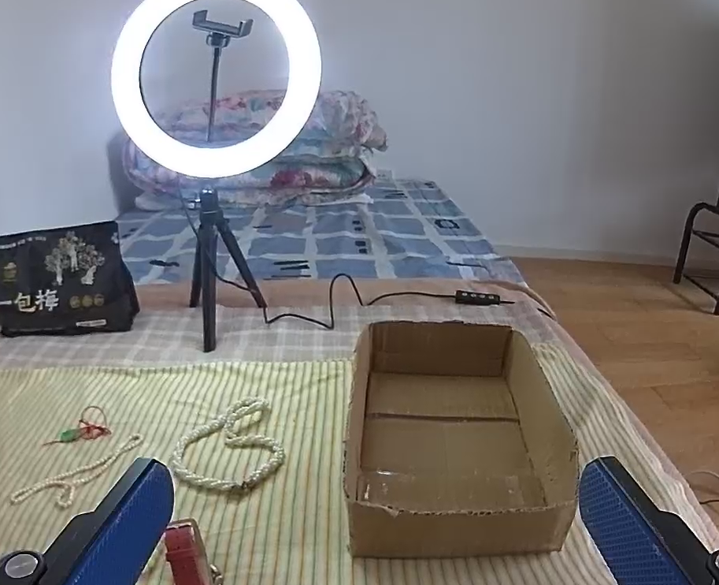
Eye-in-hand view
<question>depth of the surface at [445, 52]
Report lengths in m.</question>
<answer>The z-distance from the camera to the surface at [445, 52] is 1.637 m.</answer>
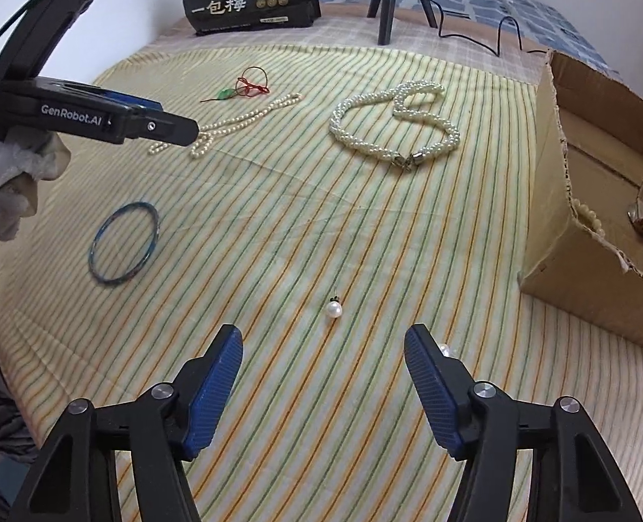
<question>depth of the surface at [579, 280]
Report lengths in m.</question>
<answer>The z-distance from the camera to the surface at [579, 280] is 0.113 m.</answer>
